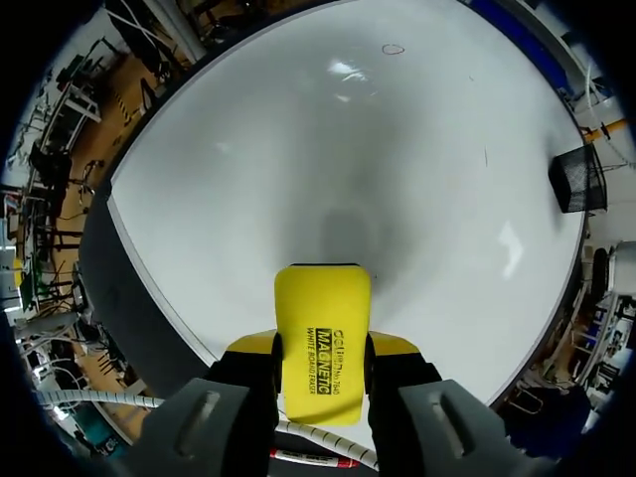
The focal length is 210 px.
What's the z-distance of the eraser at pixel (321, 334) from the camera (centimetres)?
Around 9.3 centimetres
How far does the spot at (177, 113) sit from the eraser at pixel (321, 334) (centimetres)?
Around 26.0 centimetres
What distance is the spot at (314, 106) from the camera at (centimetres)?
Around 15.8 centimetres
